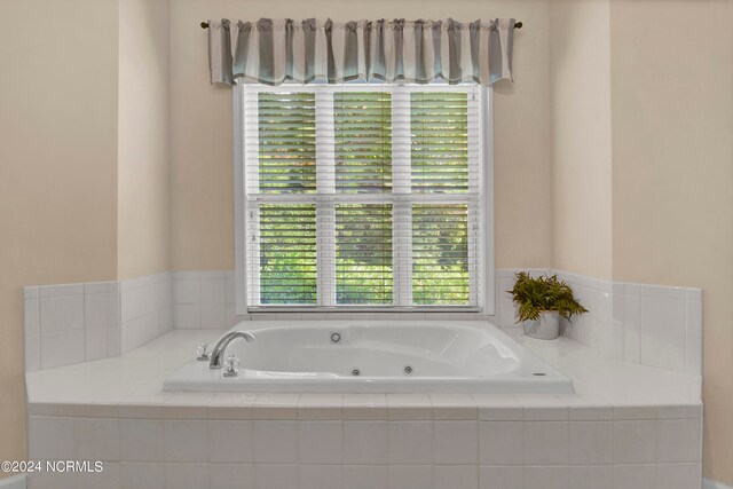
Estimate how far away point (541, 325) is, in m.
2.338
